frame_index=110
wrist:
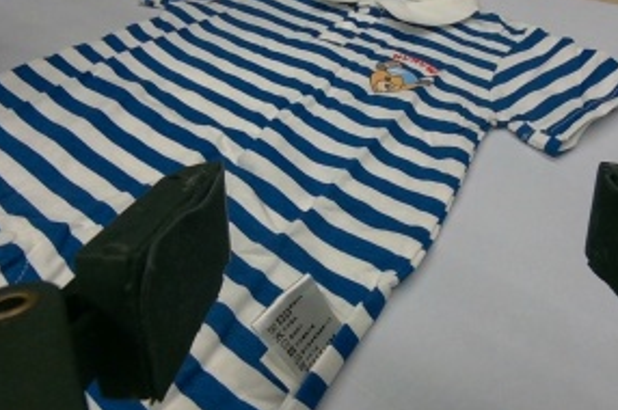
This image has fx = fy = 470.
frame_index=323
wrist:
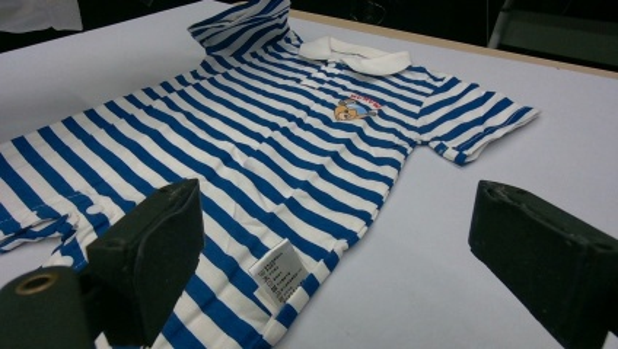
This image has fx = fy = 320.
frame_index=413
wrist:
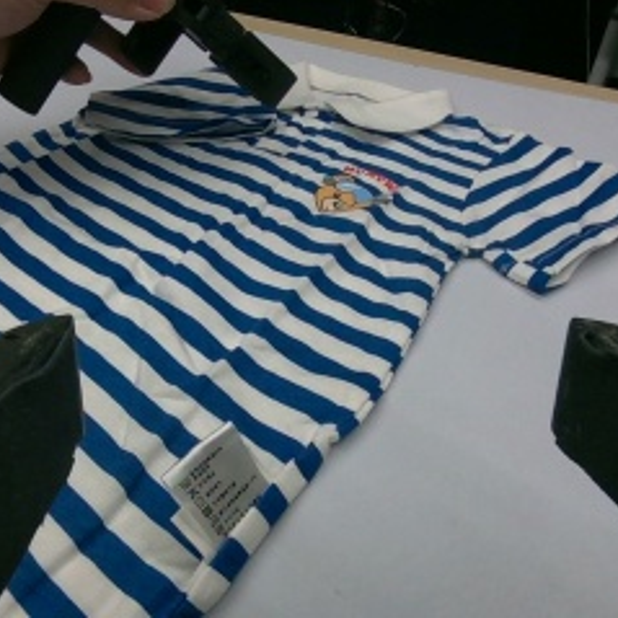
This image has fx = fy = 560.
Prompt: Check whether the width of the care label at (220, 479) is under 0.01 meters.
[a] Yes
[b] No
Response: b

